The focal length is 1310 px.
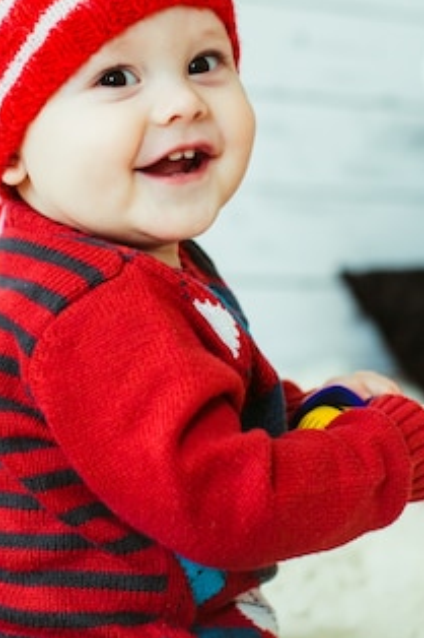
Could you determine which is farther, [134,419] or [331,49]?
[331,49]

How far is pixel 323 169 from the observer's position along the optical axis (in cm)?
209

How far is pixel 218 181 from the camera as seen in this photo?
761 mm

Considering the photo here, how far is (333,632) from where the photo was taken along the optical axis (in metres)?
1.01

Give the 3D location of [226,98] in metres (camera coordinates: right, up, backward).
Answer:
(0.01, 0.13, -0.76)

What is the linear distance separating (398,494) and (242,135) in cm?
23

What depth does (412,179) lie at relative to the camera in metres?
2.16

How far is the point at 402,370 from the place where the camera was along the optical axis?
77.8 inches

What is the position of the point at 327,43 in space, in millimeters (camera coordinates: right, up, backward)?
(181, 431, -2032)

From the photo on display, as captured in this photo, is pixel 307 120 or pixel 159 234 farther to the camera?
pixel 307 120

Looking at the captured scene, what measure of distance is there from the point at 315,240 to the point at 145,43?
139 cm

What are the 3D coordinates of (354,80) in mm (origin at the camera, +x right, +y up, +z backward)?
(227, 380, -2070)

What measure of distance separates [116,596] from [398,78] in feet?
4.96

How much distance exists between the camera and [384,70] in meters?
2.09

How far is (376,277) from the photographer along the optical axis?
2.01m

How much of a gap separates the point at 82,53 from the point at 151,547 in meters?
0.28

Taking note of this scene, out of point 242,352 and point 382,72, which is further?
point 382,72

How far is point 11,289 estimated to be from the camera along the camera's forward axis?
0.72 metres

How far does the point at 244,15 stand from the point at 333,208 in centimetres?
35

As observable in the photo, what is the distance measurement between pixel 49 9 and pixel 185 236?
0.15 meters

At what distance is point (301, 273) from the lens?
211 centimetres
